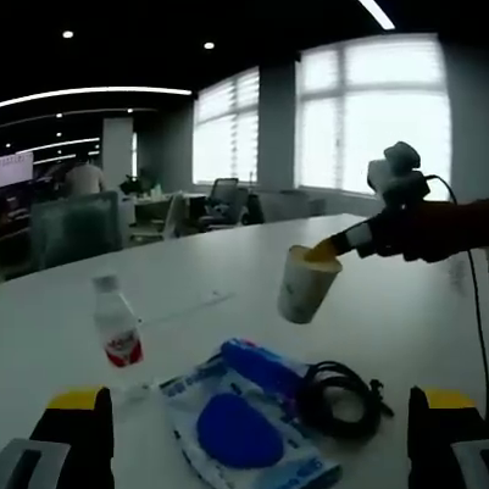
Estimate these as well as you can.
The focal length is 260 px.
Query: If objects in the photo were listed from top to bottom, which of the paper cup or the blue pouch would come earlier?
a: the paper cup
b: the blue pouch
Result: a
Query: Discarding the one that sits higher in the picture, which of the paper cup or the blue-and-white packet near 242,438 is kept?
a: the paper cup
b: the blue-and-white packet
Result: b
